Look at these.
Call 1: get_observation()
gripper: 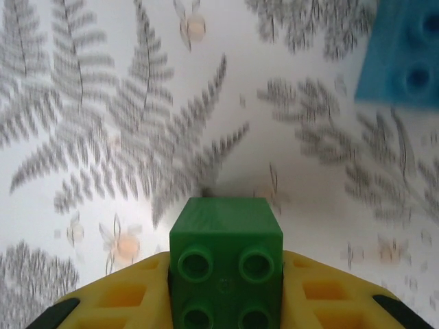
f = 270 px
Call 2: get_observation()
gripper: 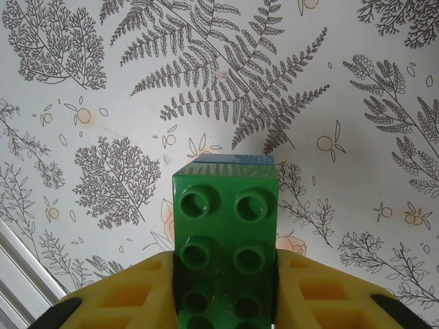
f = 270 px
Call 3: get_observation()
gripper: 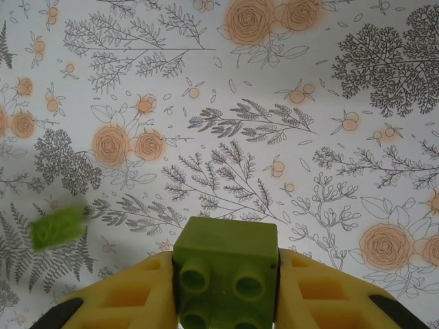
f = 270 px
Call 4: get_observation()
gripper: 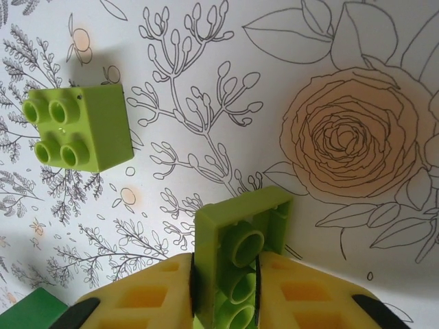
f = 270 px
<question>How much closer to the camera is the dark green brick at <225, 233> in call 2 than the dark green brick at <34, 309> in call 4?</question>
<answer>110 mm</answer>
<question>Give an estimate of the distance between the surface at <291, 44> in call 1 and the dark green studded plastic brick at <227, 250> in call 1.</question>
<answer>81 mm</answer>
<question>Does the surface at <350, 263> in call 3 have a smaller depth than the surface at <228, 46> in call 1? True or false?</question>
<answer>false</answer>
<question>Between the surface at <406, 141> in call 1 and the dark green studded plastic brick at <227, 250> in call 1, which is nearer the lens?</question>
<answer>the dark green studded plastic brick at <227, 250> in call 1</answer>
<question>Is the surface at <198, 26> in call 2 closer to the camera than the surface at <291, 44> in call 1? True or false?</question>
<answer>false</answer>
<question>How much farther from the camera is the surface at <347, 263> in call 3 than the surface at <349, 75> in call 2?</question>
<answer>85 mm</answer>
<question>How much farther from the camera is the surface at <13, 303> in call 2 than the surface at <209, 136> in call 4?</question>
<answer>106 mm</answer>
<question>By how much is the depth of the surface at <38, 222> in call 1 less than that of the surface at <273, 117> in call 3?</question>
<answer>104 mm</answer>
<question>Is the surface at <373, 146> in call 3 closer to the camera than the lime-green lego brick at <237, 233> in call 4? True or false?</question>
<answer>false</answer>
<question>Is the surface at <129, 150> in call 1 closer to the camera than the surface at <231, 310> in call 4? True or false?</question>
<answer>false</answer>
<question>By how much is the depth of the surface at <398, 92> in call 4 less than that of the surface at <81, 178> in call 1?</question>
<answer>50 mm</answer>
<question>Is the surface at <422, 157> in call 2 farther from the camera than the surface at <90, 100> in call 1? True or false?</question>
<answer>true</answer>
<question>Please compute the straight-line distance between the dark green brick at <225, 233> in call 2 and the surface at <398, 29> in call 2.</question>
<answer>133 mm</answer>
